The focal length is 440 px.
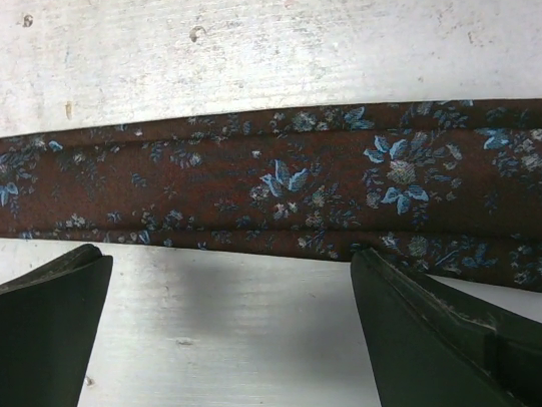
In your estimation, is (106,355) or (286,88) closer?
(286,88)

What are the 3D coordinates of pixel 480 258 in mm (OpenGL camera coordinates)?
(67, -18, -146)

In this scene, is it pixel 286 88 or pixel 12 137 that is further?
pixel 12 137

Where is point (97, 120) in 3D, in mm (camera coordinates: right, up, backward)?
(-71, 34, -173)

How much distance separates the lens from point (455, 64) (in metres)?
0.146

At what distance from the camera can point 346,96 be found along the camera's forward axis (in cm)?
15.3

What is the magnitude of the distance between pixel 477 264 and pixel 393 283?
4.7 centimetres

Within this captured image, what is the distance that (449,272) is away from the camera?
0.148 metres

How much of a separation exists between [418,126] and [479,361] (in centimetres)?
8.9

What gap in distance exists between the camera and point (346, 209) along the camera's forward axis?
0.153m

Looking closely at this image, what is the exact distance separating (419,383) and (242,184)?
0.285 ft

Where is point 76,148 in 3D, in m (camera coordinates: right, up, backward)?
(-0.079, 0.022, -0.170)

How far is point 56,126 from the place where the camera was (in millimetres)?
177

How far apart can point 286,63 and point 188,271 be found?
8.6 cm

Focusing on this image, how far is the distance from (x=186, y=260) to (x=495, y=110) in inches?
4.69

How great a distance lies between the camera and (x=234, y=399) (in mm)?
170

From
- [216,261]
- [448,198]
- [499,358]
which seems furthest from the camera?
[216,261]

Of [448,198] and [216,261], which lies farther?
[216,261]

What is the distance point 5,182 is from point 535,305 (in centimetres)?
20.0

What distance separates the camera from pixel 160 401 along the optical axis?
0.578 ft

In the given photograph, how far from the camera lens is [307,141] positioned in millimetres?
153

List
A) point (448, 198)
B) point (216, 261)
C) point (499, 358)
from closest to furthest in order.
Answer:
point (499, 358) < point (448, 198) < point (216, 261)

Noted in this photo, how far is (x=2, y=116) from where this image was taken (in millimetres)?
182
